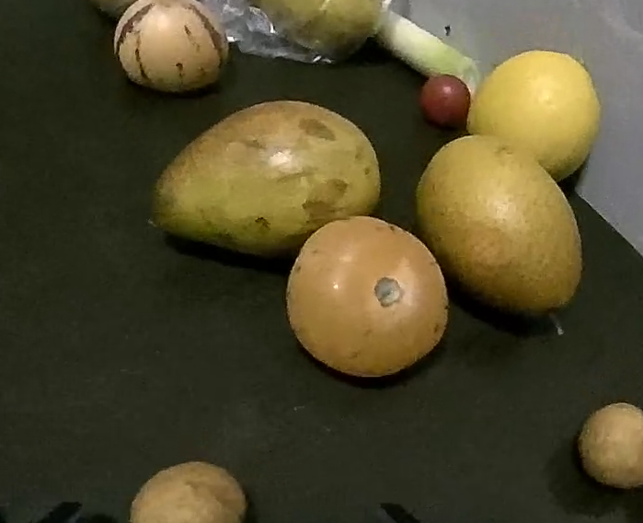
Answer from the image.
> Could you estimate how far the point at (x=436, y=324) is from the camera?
202 mm.
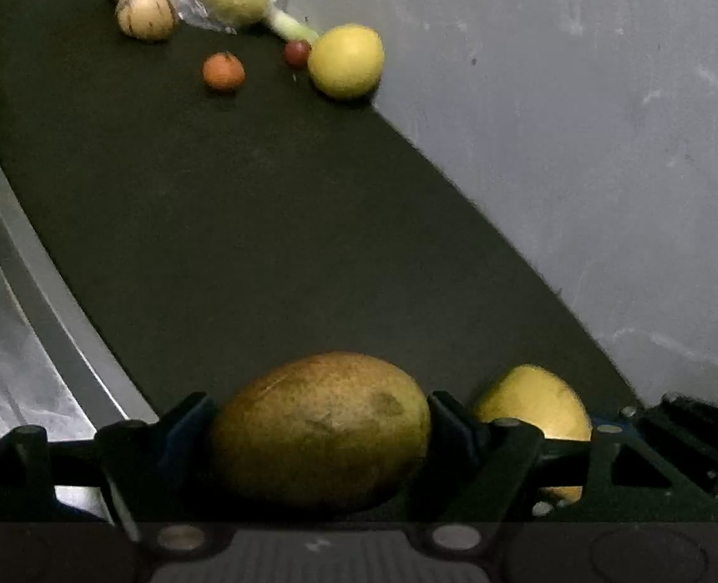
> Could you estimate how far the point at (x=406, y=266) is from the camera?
280 mm.
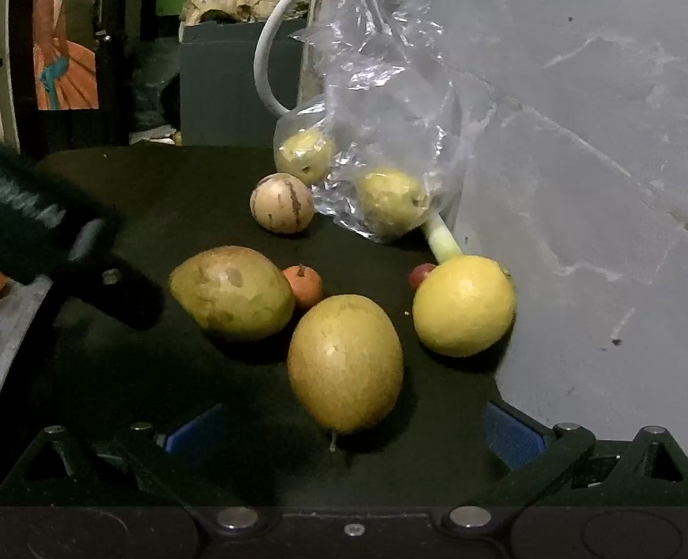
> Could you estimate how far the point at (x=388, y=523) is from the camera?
51 mm.
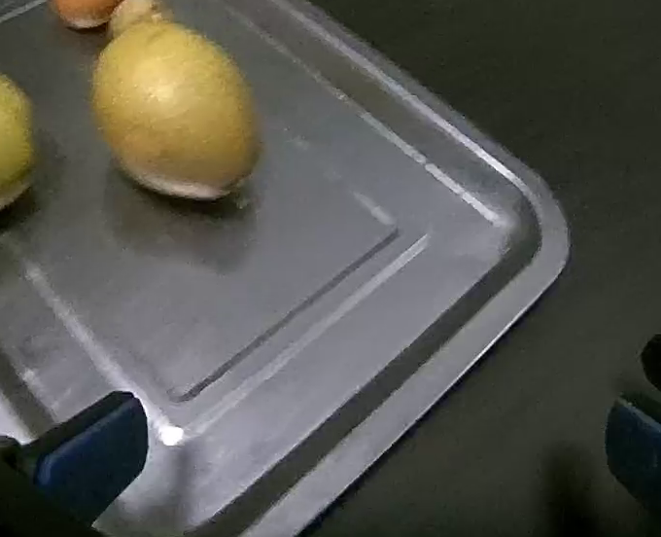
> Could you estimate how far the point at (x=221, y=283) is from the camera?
240 mm.
